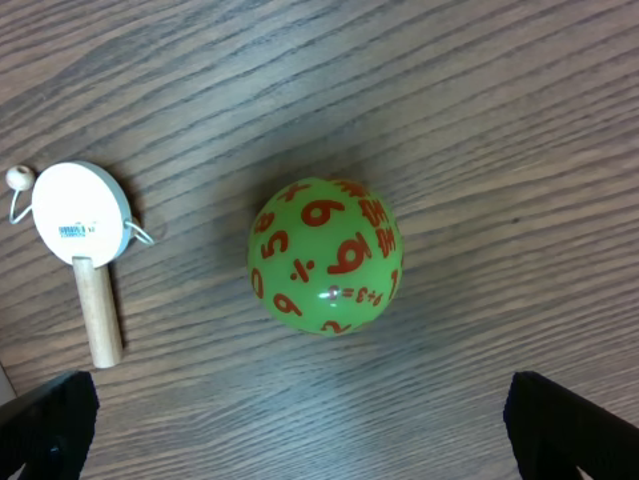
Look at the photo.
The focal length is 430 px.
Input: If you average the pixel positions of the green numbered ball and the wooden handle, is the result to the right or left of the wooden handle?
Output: right
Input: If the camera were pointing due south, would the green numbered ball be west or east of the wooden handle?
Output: west
